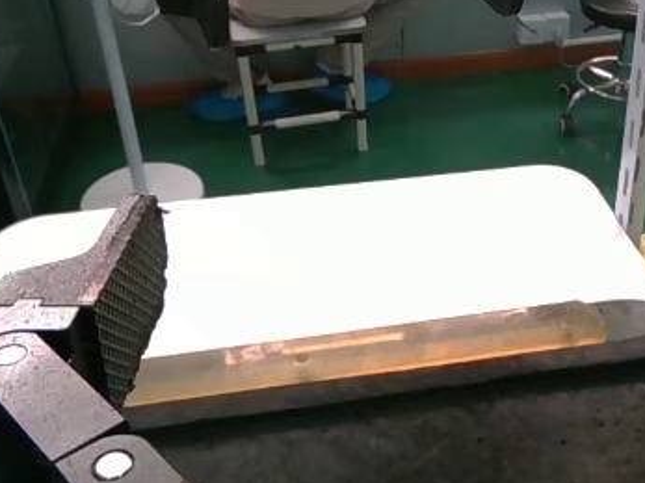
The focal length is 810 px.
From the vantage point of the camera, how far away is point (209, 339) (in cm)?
63.8

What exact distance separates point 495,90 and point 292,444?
2376mm

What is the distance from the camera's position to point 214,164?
2428 mm

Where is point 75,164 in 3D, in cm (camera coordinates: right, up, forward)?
(-72.7, 23.2, 244.3)

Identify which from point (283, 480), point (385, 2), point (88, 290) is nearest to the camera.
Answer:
point (88, 290)

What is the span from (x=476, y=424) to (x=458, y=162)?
1.888 m

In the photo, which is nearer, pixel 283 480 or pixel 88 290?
pixel 88 290

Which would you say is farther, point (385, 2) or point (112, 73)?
point (385, 2)

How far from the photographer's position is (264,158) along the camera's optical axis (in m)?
2.438

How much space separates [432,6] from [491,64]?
1.054 ft

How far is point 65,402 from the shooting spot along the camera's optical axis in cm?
9.5

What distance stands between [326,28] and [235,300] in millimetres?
1644

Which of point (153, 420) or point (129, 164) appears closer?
point (153, 420)

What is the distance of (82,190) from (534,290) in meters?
1.883

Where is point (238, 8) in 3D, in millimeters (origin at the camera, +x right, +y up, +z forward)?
(-217, 614, 2106)

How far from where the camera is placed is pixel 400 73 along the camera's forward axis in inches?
110.86

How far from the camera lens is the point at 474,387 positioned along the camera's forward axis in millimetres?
556

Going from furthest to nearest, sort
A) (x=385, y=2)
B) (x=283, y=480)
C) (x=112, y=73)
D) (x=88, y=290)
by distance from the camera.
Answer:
1. (x=385, y=2)
2. (x=112, y=73)
3. (x=283, y=480)
4. (x=88, y=290)

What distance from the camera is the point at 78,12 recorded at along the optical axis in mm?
2484

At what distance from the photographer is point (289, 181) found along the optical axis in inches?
91.83

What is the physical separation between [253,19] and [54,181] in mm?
735

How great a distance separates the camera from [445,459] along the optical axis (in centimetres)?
51.2

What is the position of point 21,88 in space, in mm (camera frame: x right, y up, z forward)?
(-756, 390, 2072)
